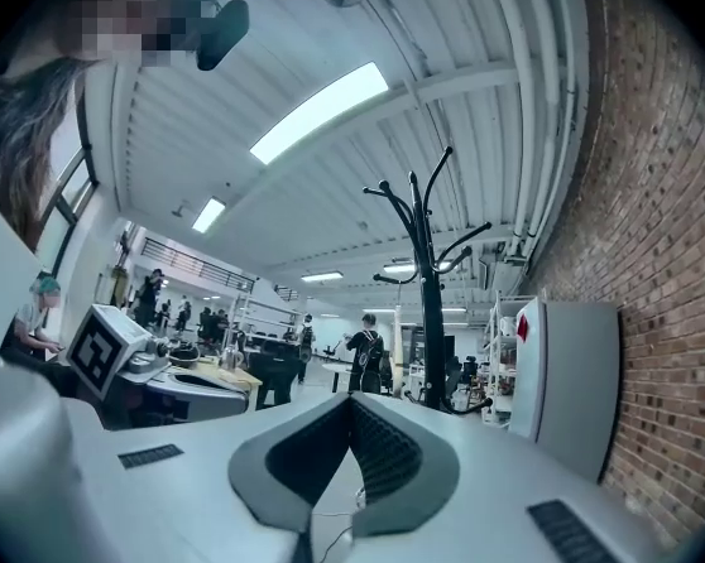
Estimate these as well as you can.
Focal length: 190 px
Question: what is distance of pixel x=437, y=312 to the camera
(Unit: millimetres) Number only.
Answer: 425

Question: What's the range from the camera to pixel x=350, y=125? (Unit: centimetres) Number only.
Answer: 127.6

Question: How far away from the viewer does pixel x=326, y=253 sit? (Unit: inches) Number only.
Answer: 151.2

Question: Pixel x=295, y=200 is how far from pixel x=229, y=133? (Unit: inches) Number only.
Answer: 46.1

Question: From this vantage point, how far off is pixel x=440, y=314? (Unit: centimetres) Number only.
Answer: 42.4

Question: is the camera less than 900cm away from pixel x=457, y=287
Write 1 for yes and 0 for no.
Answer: 1

